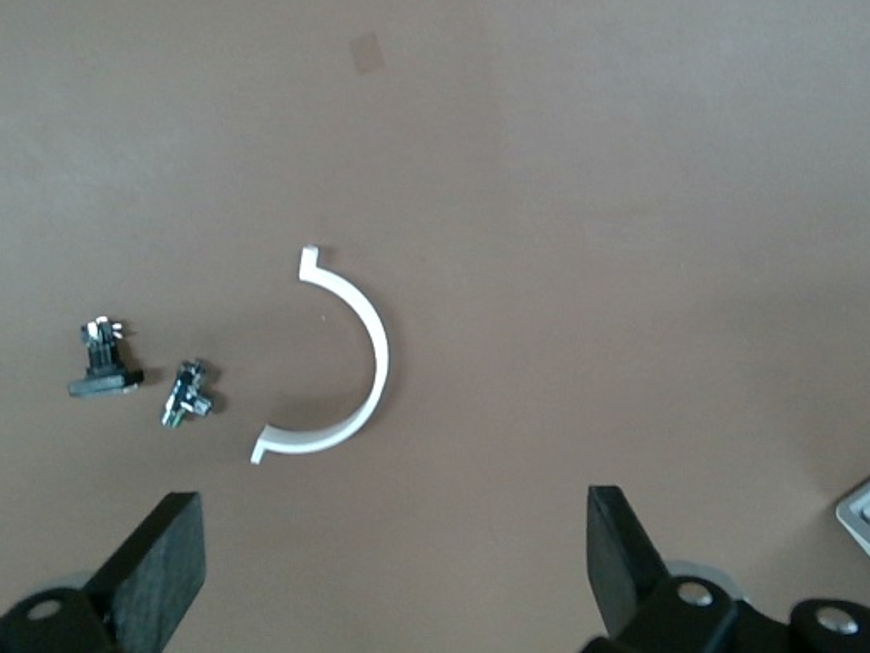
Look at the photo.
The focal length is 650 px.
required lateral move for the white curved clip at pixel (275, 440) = left
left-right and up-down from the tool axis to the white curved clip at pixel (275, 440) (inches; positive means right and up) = (-5.2, -5.1)
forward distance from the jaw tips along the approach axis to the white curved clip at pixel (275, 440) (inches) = 15.3
